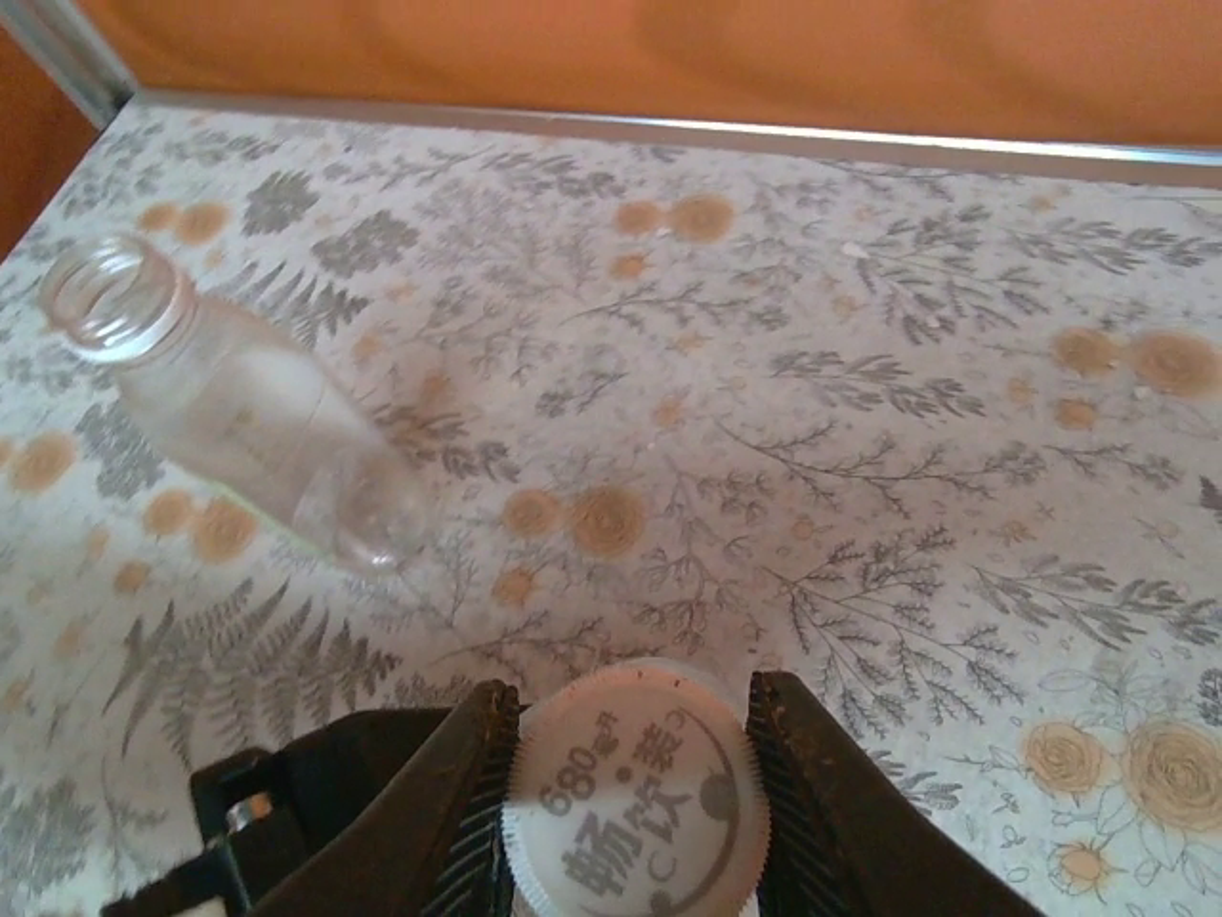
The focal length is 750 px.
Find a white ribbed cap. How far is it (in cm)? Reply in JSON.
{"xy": [636, 803], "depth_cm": 7.4}
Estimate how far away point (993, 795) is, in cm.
29.4
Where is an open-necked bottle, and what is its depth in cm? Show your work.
Location: (210, 392)
Edge pixels: (195, 474), (285, 332)
Size in pixels = √((285 − 195)² + (474 − 332)²) = 168 px
True size ≈ 6.2 cm
Distance = focal length × true size ÷ size in pixels = 750 × 6.2 ÷ 168 = 27.7 cm
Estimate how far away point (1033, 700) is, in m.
0.307
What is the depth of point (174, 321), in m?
0.228
